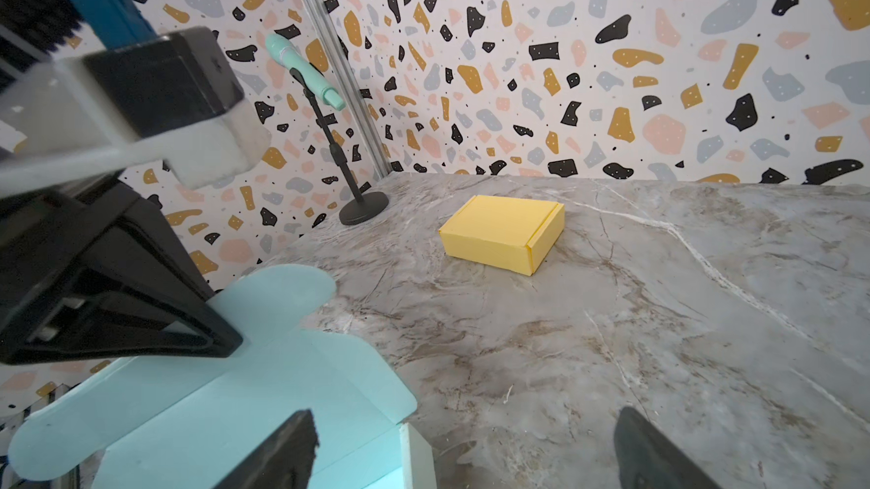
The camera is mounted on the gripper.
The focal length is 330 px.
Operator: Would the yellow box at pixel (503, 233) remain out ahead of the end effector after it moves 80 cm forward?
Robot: no
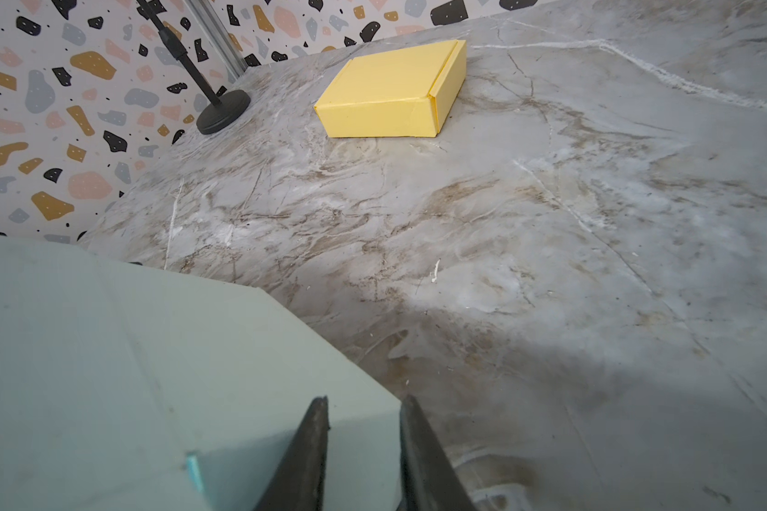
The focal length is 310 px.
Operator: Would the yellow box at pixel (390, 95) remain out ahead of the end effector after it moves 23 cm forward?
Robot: yes
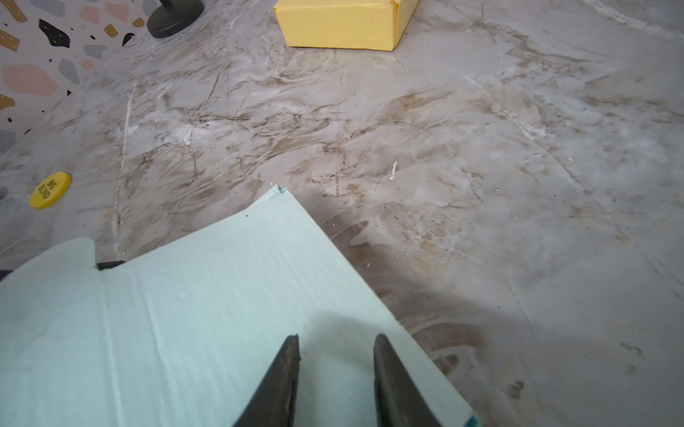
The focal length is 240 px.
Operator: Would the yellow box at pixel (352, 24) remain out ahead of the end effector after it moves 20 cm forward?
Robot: yes
